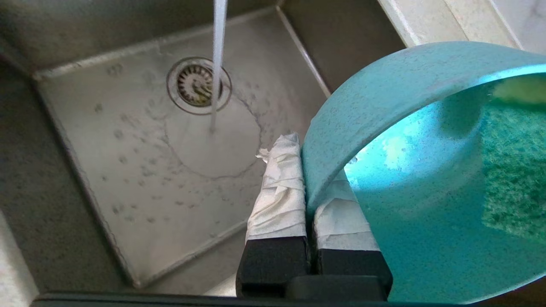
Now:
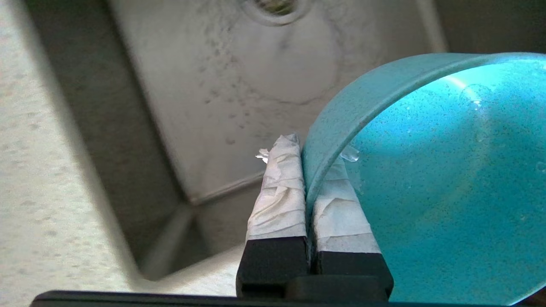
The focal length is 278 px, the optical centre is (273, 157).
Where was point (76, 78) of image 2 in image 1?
[13, 189]
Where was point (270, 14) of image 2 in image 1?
[197, 106]
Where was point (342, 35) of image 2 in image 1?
[260, 115]
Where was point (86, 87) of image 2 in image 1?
[23, 195]
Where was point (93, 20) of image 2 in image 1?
[31, 133]
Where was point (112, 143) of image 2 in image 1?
[48, 242]
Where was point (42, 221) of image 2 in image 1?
out of view
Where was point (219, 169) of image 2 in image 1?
[163, 248]
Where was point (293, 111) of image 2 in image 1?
[226, 183]
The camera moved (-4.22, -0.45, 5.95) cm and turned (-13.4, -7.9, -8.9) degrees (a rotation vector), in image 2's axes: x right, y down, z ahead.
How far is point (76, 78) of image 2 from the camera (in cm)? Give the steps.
Same point in image 1: (13, 189)
Lens distortion: small
With the camera's turn undone = (13, 189) rotated by (13.4, 7.9, 8.9) degrees = (77, 90)
Parallax in y = 90 - 78 = 12 px
Pixels from centre = 90 - 157 = -67 px
Depth = (focal length · move down - pixels from centre · move ahead) / parallax = (278 · (-0.45) - (-67) · 5.95) / 12 = (-125.1 - (-398.65)) / 12 = 273.55 / 12 = 22.8 cm
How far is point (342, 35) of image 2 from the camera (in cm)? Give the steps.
Same point in image 1: (260, 115)
Lens distortion: small
With the camera's turn undone = (260, 115) rotated by (13.4, 7.9, 8.9) degrees = (311, 46)
Parallax in x = 311 - 342 = -31 px
Pixels from centre = 311 - 273 = 38 px
Depth = (focal length · move right - pixels from centre · move ahead) / parallax = (278 · (-4.22) - 38 · 5.95) / (-31) = (-1173.16 - 226.1) / (-31) = -1399.26 / (-31) = 45.1 cm
